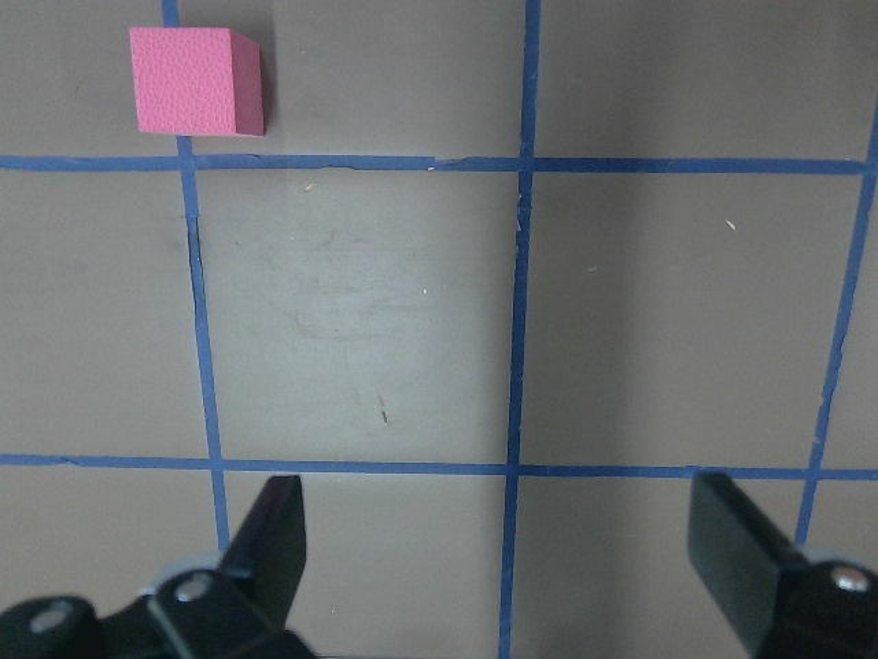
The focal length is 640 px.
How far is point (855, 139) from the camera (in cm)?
43.8
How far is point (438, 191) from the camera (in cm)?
45.5
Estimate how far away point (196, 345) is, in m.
0.491
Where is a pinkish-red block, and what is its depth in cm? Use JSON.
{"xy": [196, 74], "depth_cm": 38.1}
